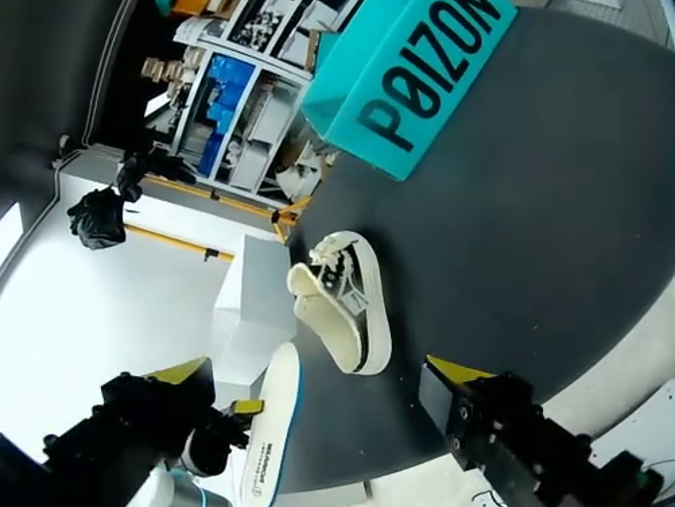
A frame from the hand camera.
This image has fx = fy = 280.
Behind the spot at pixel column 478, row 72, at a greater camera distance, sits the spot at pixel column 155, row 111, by 239.3 cm.
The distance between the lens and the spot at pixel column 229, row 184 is 242.3 cm.
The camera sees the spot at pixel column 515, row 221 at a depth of 26.2 cm.
